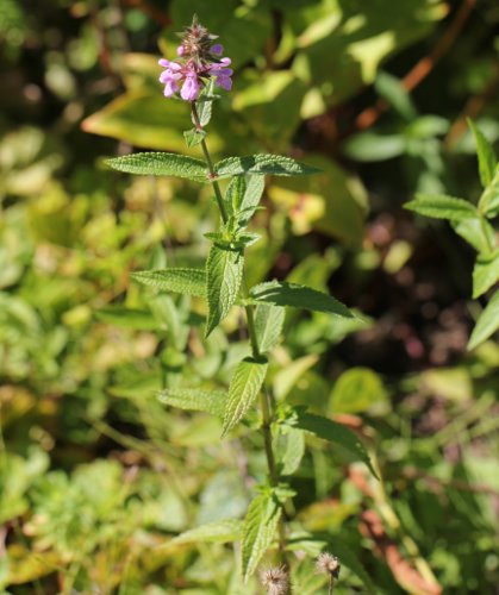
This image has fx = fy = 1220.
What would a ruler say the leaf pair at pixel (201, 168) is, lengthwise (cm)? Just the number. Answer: 10.0
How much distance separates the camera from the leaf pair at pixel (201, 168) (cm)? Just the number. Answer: 58.5
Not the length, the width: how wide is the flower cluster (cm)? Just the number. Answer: 3.5
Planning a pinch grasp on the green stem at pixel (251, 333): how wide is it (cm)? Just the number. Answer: 0.4
